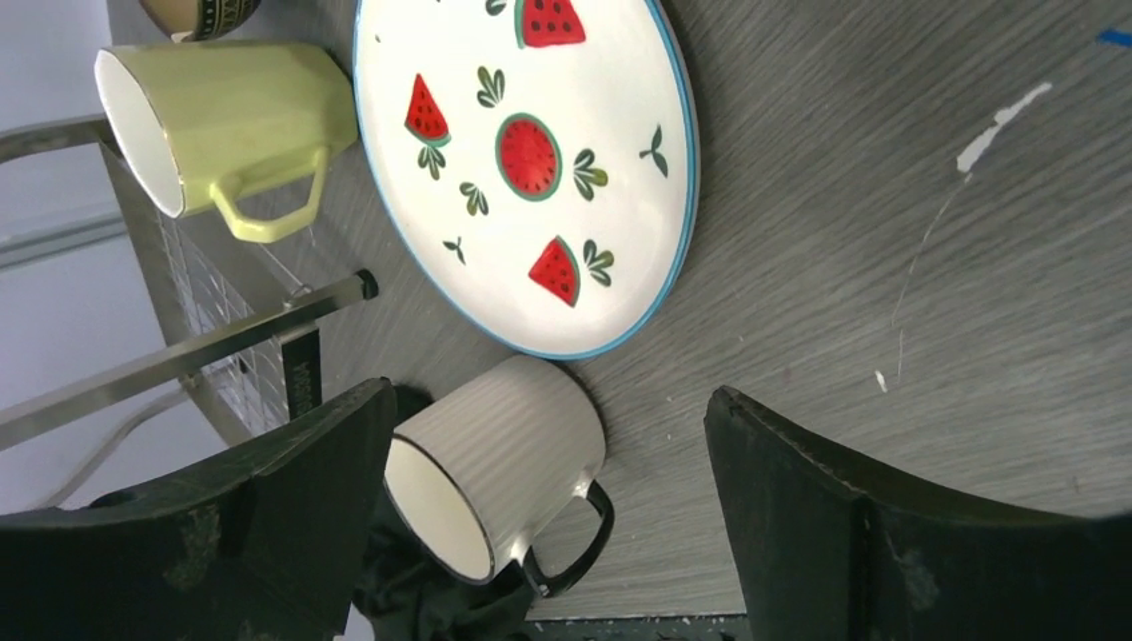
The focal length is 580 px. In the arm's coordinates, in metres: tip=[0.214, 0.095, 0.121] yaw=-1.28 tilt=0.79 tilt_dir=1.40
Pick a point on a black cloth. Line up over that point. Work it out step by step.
Black cloth: at (418, 604)
Where the gripper would land: (748, 260)
Offset right in the picture ≈ -0.168 m
Offset up in the picture ≈ -0.305 m
Picture right, in the arm's axes = (cos(yaw), sin(yaw)) = (cos(-1.28), sin(-1.28)) = (0.287, -0.958)
Picture up, in the arm's axes = (-sin(yaw), cos(yaw)) = (0.958, 0.287)
Move = offset right · picture right + offset up · picture up = -0.168 · (0.287, -0.958) + (-0.305) · (0.958, 0.287) = (-0.340, 0.073) m
Target = tip + move = (0.214, 0.095) + (-0.340, 0.073) = (-0.126, 0.168) m
Distance to move = √((-0.340)² + 0.073²) = 0.348 m
Already lined up (within 0.02 m)? 0.348 ≥ 0.02, so no
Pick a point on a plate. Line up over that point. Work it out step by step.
Plate: at (529, 110)
Where the gripper would land: (748, 260)
Offset right in the picture ≈ -0.105 m
Offset up in the picture ≈ 0.043 m
Picture right, in the arm's axes = (cos(yaw), sin(yaw)) = (cos(-1.28), sin(-1.28)) = (0.287, -0.958)
Picture up, in the arm's axes = (-sin(yaw), cos(yaw)) = (0.958, 0.287)
Move = offset right · picture right + offset up · picture up = -0.105 · (0.287, -0.958) + 0.043 · (0.958, 0.287) = (0.011, 0.113) m
Target = tip + move = (0.214, 0.095) + (0.011, 0.113) = (0.225, 0.208) m
Distance to move = √(0.011² + 0.113²) = 0.114 m
Already lined up (within 0.02 m)? 0.114 ≥ 0.02, so no
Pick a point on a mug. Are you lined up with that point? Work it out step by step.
Mug: at (497, 454)
Where the gripper would land: (748, 260)
Offset right in the picture ≈ -0.073 m
Offset up in the picture ≈ -0.097 m
Picture right, in the arm's axes = (cos(yaw), sin(yaw)) = (cos(-1.28), sin(-1.28)) = (0.287, -0.958)
Picture up, in the arm's axes = (-sin(yaw), cos(yaw)) = (0.958, 0.287)
Move = offset right · picture right + offset up · picture up = -0.073 · (0.287, -0.958) + (-0.097) · (0.958, 0.287) = (-0.114, 0.042) m
Target = tip + move = (0.214, 0.095) + (-0.114, 0.042) = (0.100, 0.137) m
Distance to move = √((-0.114)² + 0.042²) = 0.121 m
Lined up (within 0.02 m)? 0.121 ≥ 0.02, so no
